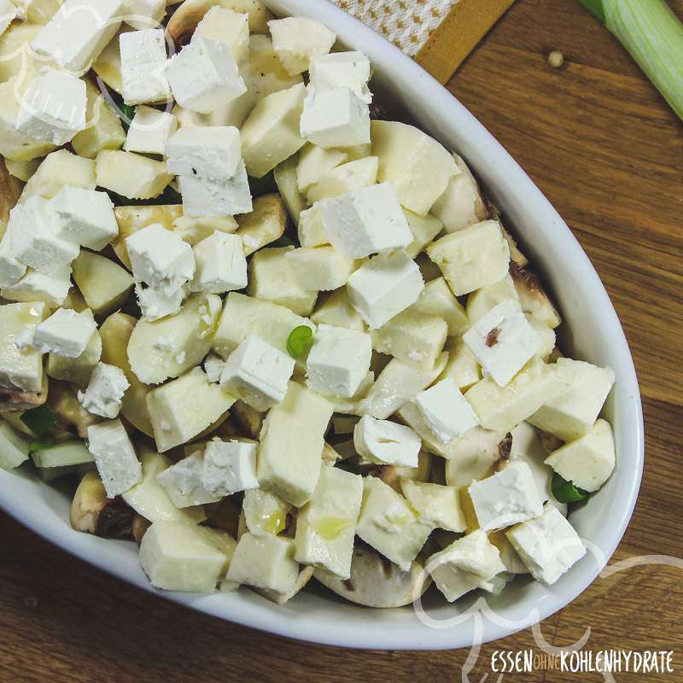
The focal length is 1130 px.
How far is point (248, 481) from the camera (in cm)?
33.2
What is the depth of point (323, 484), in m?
0.340
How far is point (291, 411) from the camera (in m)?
0.337
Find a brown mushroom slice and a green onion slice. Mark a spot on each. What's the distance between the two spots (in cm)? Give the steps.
Brown mushroom slice: pixel (376, 580), depth ≈ 35.4 cm
Green onion slice: pixel (566, 490), depth ≈ 35.7 cm
Difference in the image plane ≈ 6.7 cm
Depth difference = 35.7 - 35.4 = 0.3 cm
Distance = √(difference in the image plane² + depth difference²) = √(6.7² + 0.3²) = 6.7 cm
